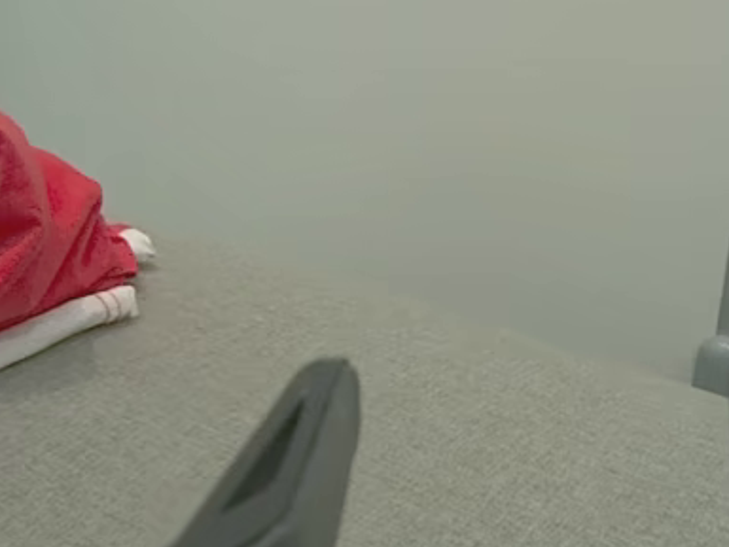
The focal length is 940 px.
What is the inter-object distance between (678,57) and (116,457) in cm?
46.1

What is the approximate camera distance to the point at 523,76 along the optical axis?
70.1 centimetres

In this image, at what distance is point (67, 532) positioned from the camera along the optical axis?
0.296m

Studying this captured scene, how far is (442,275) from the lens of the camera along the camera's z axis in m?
0.821

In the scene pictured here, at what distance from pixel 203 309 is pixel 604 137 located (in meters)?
0.358

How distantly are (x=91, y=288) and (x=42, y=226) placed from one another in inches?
2.79

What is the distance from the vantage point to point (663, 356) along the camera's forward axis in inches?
27.60

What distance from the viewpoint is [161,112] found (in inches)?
38.98

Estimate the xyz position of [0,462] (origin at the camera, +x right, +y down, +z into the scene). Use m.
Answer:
(-0.121, 0.065, 0.333)

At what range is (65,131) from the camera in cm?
110.5

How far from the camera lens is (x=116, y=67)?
1.010 m

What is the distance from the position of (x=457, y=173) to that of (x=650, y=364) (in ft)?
0.729

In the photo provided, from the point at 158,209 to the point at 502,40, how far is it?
1.577ft

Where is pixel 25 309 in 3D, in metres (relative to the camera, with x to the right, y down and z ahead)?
(-0.128, 0.015, 0.381)

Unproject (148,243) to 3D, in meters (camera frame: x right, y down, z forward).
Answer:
(-0.108, -0.014, 0.497)

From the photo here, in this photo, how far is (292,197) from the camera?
2.987ft

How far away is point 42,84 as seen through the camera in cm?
110.3

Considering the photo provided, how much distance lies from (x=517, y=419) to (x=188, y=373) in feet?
0.431
